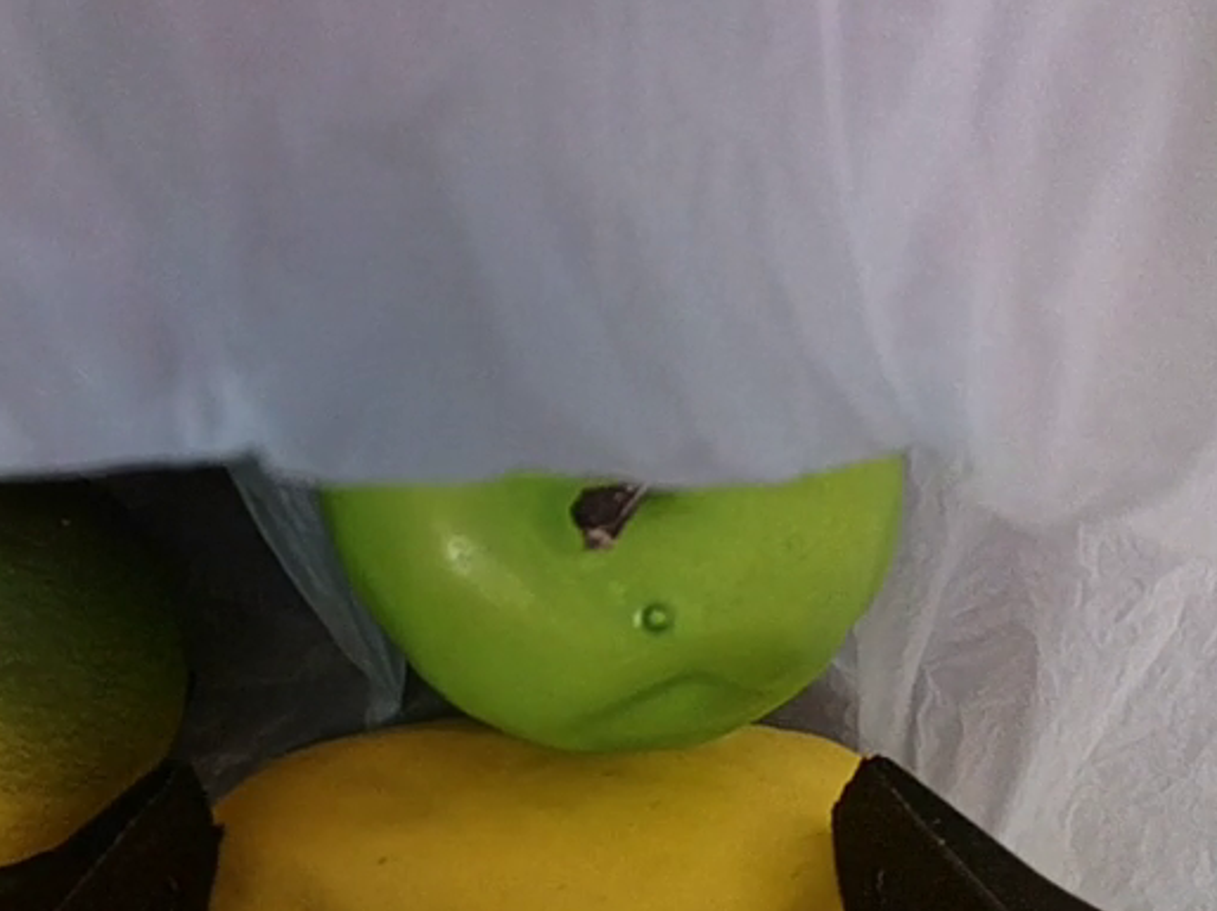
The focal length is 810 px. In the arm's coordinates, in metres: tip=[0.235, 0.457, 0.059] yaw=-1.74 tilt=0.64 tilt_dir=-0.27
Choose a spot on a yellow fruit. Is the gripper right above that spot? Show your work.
Yellow fruit: pixel (448, 841)
Spot straight below the gripper: (529, 822)
Error right in the image ≈ -0.011 m
Error up in the image ≈ -0.002 m
Image right, in the arm's axes = (cos(yaw), sin(yaw)) = (cos(-1.74), sin(-1.74)) = (-0.168, -0.986)
Image up, in the arm's axes = (-sin(yaw), cos(yaw)) = (0.986, -0.168)
Move = error right × image right + error up × image up = -0.011 × (-0.168, -0.986) + (-0.002) × (0.986, -0.168) = (0.000, 0.011) m
New position = tip + move = (0.235, 0.457) + (0.000, 0.011) = (0.235, 0.468) m
Length of the move = √(0.000² + 0.011²) = 0.011 m
Lined up (within 0.02 m)? 0.011 < 0.02, so yes
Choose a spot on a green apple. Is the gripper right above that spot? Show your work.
Green apple: pixel (602, 616)
Spot straight below the gripper: (529, 822)
Error right in the image ≈ 0.006 m
Error up in the image ≈ 0.027 m
Image right, in the arm's axes = (cos(yaw), sin(yaw)) = (cos(-1.74), sin(-1.74)) = (-0.168, -0.986)
Image up, in the arm's axes = (-sin(yaw), cos(yaw)) = (0.986, -0.168)
Move = error right × image right + error up × image up = 0.006 × (-0.168, -0.986) + 0.027 × (0.986, -0.168) = (0.026, -0.010) m
New position = tip + move = (0.235, 0.457) + (0.026, -0.010) = (0.261, 0.447) m
Length of the move = √(0.026² + (-0.010)²) = 0.028 m
Lined up (within 0.02 m)? 0.028 ≥ 0.02, so no
